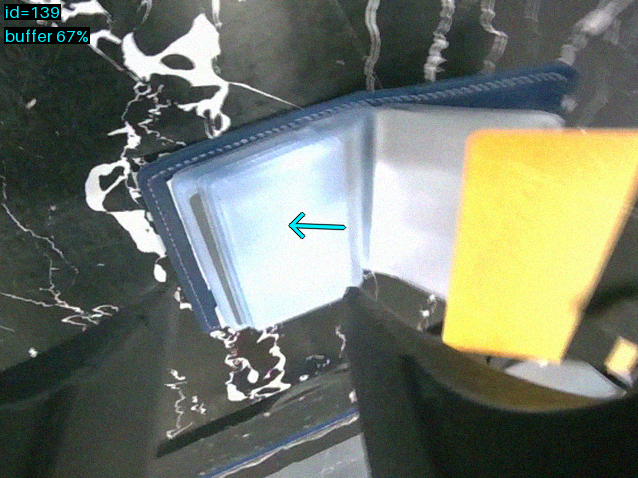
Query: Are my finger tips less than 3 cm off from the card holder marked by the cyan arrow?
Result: No
